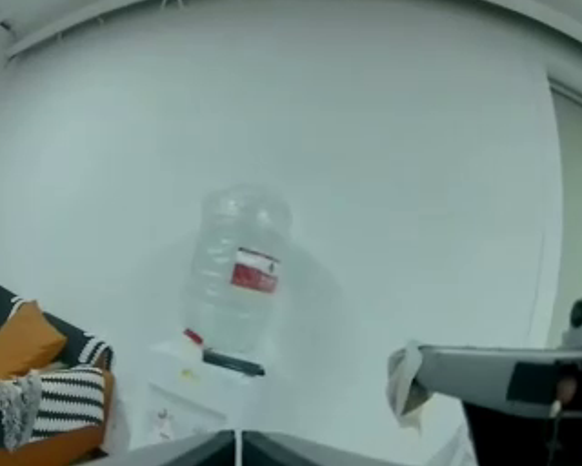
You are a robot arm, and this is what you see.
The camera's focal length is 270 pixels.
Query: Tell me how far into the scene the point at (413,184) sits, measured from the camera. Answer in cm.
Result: 98.1 cm
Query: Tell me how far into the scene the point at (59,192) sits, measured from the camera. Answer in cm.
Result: 121.0 cm
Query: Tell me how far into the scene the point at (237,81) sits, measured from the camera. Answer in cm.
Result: 120.0 cm
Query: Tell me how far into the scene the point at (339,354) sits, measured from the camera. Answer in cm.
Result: 85.4 cm
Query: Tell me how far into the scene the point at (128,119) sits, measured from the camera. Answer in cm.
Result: 124.8 cm
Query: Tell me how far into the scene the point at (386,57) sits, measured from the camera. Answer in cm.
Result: 114.3 cm
